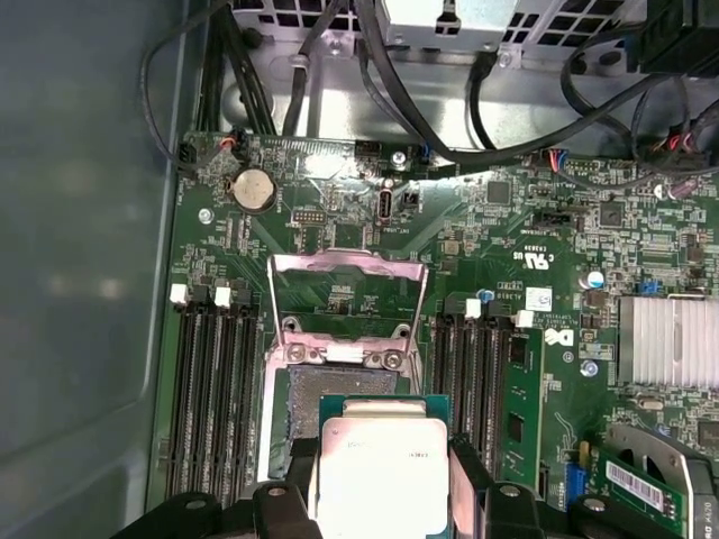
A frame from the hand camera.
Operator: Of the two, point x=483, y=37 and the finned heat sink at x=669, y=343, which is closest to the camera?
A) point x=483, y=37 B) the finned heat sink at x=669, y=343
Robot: A
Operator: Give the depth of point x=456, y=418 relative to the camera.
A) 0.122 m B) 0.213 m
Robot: B
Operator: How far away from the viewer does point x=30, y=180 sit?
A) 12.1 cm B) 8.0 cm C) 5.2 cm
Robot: A
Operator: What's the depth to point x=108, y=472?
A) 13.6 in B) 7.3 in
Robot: B
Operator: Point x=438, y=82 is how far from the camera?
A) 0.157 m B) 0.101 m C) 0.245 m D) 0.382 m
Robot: C
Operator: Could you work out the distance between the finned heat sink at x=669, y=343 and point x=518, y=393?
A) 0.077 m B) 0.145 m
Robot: A
